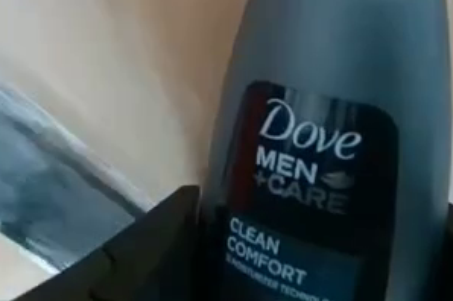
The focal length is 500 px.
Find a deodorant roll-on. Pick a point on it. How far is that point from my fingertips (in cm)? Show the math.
Where the fingertips would meet: at (305, 207), depth ≈ 10.9 cm
Deodorant roll-on: at (323, 204), depth ≈ 7.3 cm
Forward = object depth − fingertip depth = 7.3 − 10.9 = -3.6 cm
Right of the fingertips ≈ -0.1 cm
Down from the fingertips ≈ -0.6 cm
Straight-line distance = √(forward² + right² + down²) = √((-3.6)² + (-0.1)² + (-0.6)²) = 3.7 cm
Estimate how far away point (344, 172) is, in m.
0.072
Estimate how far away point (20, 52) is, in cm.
9.8
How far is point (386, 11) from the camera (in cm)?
7.0
